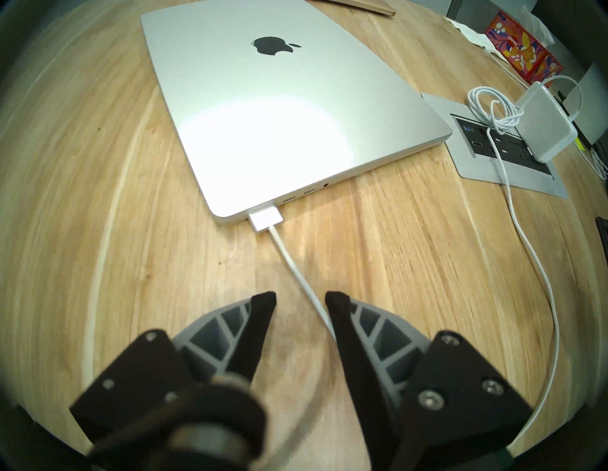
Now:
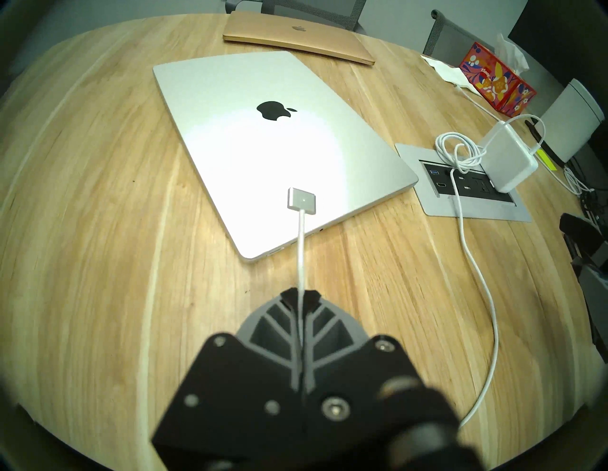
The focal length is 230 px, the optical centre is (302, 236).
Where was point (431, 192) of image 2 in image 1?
[466, 151]
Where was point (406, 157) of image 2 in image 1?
[436, 107]
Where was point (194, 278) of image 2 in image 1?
[154, 243]
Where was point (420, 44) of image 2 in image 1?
[443, 10]
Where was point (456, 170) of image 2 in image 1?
[492, 130]
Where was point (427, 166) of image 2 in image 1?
[460, 122]
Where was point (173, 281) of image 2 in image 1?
[128, 246]
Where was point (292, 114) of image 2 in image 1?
[294, 49]
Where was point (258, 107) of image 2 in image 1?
[254, 42]
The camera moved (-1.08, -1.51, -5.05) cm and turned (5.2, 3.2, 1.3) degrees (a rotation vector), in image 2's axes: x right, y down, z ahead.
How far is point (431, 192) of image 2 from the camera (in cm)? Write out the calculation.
Same point in image 1: (466, 151)
Lens distortion: too large to triangulate
Depth by eye ≈ 28.5 cm
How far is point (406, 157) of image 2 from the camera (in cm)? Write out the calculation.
Same point in image 1: (436, 107)
Lens distortion: too large to triangulate
Depth by eye ≈ 30.7 cm
